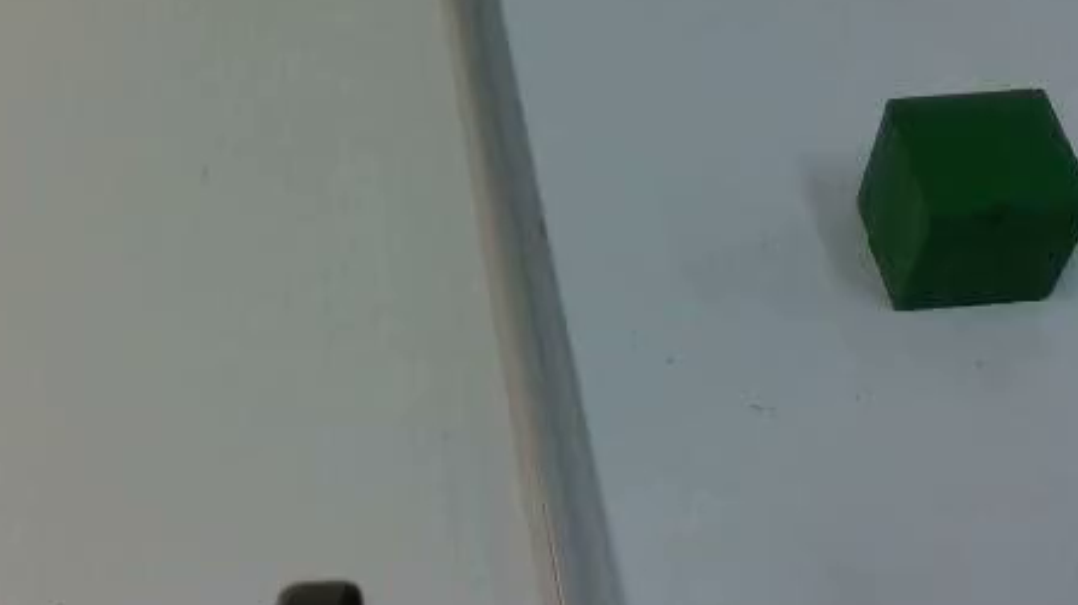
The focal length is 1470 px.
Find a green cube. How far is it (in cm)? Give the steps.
Location: (975, 194)
Opposite edges: (968, 95), (984, 302)
Size in the image = sqrt((984 - 968)**2 + (302 - 95)**2) = 208 px
Physical size ~ 6.5 cm
Distance from the camera = focal length * physical size / size in the image = 1470 * 6.5 / 208 = 45.9 cm
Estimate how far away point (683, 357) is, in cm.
46.6
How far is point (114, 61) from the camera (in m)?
0.563
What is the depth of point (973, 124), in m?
0.457
